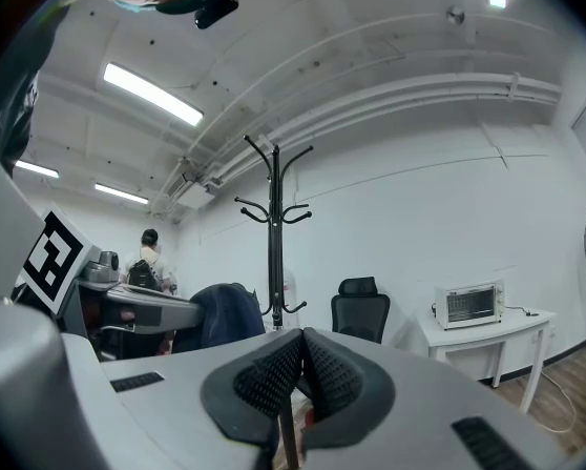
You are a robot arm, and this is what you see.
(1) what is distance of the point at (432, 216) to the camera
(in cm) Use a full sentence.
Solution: Along the camera's viewing axis, the point at (432, 216) is 118.0 cm out.
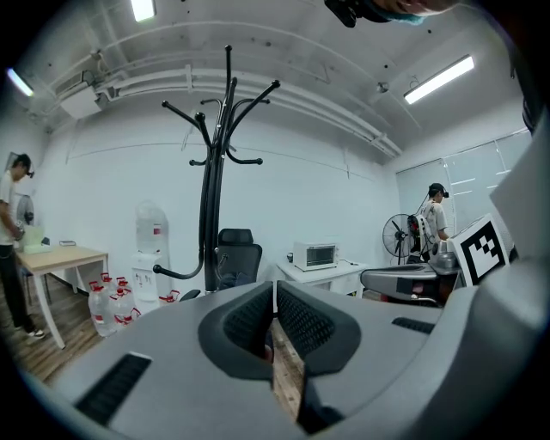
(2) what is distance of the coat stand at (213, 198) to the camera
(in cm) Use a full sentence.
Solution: Along the camera's viewing axis, the coat stand at (213, 198) is 31.4 cm out.
